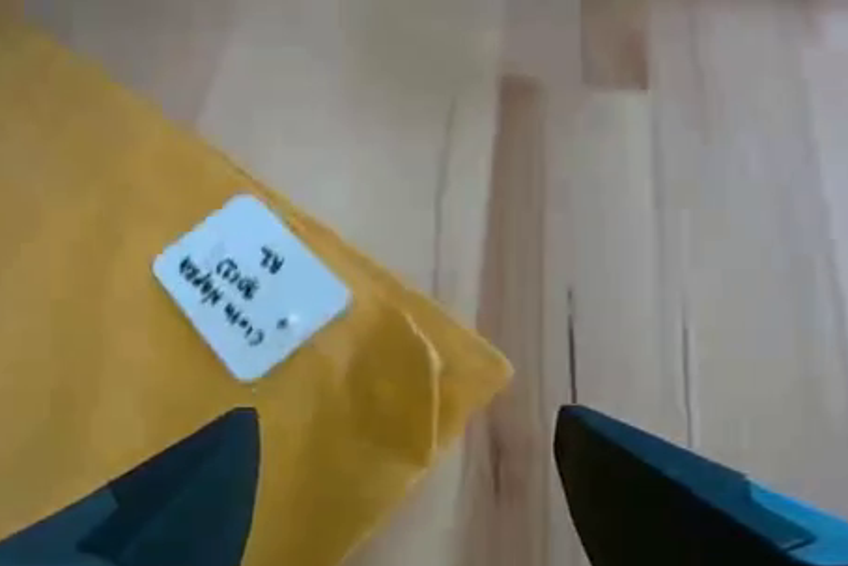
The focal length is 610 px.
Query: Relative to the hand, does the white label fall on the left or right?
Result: left
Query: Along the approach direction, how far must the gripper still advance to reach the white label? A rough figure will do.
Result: 73 mm
